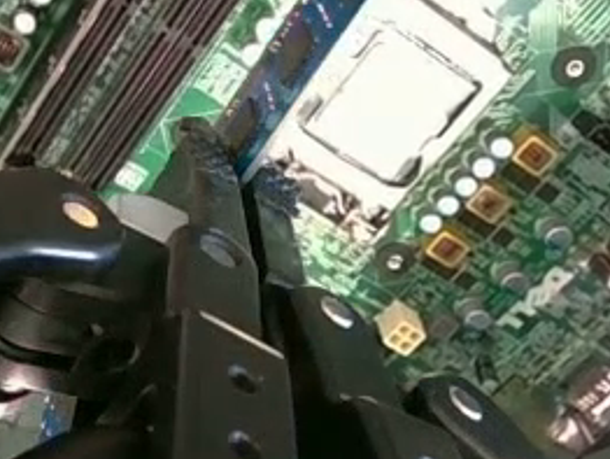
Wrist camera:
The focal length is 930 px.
CPU socket pixel: (387,103)
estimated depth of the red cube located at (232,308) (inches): no red cube in this image
